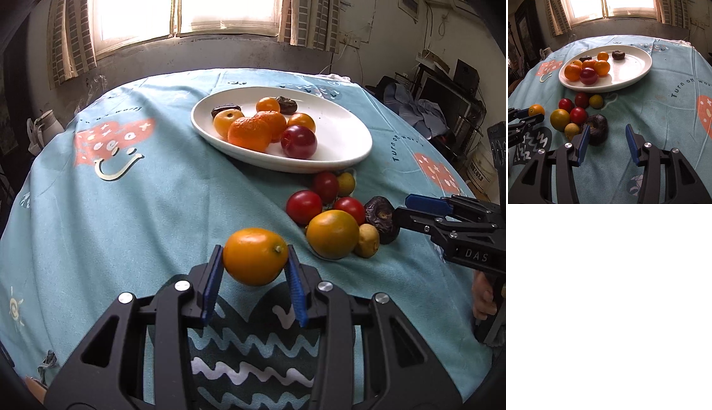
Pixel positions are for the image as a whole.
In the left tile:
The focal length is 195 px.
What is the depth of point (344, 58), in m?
0.889
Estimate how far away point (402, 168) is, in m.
0.236
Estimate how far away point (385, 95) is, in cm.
82.2
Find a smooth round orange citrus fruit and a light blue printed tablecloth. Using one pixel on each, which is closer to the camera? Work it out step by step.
Smooth round orange citrus fruit: pixel (255, 260), depth ≈ 9.8 cm
Light blue printed tablecloth: pixel (126, 205), depth ≈ 16.0 cm
Compare the depths: 9.8 < 16.0
Closer to the camera: smooth round orange citrus fruit
